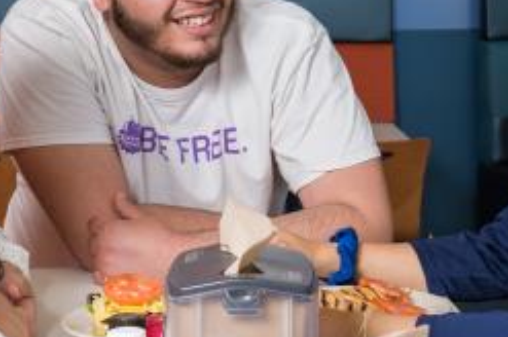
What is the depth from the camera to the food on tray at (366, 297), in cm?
202.3
